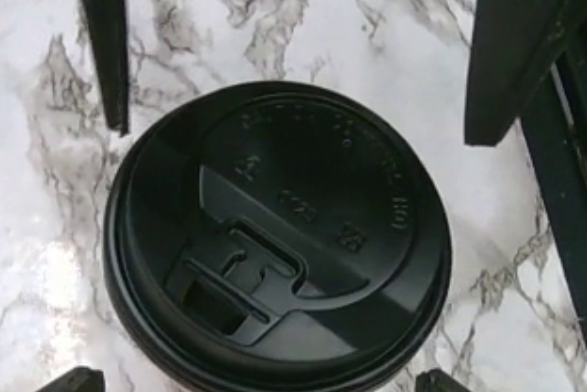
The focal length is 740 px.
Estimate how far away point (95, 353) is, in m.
0.282
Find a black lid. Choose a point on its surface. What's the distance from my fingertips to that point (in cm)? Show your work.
Where the fingertips would meet: at (257, 390), depth ≈ 14.9 cm
Black lid: at (277, 240), depth ≈ 17.7 cm
Forward = object depth - fingertip depth = 17.7 - 14.9 = 2.8 cm
Right of the fingertips ≈ 0.4 cm
Down from the fingertips ≈ -3.2 cm
Distance = sqrt(forward^2 + right^2 + down^2) = sqrt(2.8^2 + 0.4^2 + (-3.2)^2) = 4.3 cm
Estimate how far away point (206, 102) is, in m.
0.190
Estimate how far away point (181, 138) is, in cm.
18.4
